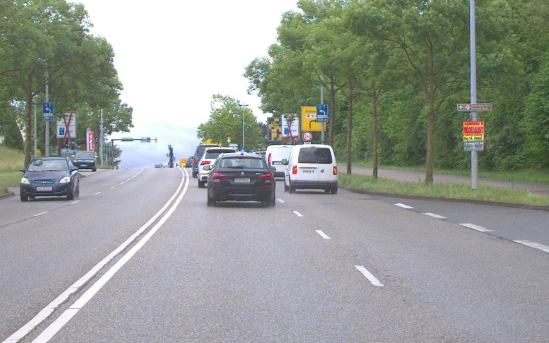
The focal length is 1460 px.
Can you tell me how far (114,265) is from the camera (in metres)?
19.0

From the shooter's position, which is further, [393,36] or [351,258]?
[393,36]

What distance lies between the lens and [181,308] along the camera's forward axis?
13780 mm

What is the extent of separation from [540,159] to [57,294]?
50.8 metres

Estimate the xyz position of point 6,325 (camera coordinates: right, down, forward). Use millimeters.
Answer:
(-2324, 1327, 12672)

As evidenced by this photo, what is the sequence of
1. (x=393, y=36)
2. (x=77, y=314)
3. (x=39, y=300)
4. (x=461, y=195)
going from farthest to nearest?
(x=393, y=36) > (x=461, y=195) > (x=39, y=300) > (x=77, y=314)

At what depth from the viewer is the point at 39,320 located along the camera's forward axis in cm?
1301

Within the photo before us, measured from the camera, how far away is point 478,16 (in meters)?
46.3

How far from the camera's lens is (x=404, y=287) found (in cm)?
1621

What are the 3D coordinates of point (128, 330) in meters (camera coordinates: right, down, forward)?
(-1.23, 1.33, 12.34)

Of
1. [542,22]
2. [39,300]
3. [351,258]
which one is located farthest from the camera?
[542,22]

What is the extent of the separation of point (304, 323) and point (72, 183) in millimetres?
37148

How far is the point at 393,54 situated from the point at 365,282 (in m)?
29.9

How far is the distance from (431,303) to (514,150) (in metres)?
52.6

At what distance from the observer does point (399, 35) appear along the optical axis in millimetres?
46741

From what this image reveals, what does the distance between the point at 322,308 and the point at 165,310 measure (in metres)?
1.52

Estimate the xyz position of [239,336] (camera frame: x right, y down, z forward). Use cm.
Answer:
(-28, 133, 1191)

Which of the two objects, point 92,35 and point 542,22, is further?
point 92,35

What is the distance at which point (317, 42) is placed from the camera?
6486 cm

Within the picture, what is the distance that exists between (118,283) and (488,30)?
28.8 m

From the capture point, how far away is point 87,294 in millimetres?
15155

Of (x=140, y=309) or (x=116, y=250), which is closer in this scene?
(x=140, y=309)

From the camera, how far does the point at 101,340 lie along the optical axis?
11.6 m
